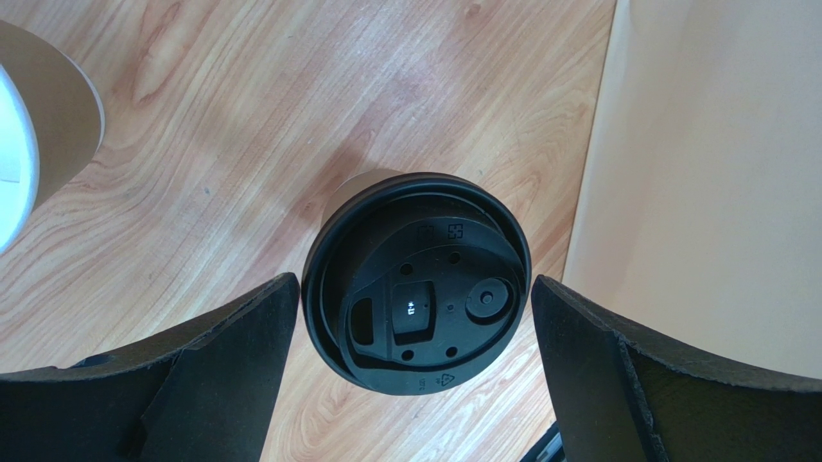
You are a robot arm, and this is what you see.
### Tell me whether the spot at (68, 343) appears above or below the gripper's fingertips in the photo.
In the photo, the spot at (68, 343) is below the gripper's fingertips.

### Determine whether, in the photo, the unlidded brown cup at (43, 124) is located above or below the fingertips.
In the photo, the unlidded brown cup at (43, 124) is above the fingertips.

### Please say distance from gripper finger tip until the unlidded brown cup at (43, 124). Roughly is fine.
I estimate 5 in.

